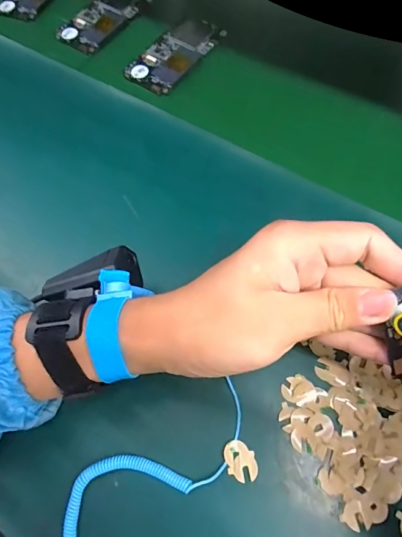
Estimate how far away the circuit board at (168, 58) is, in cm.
44.6
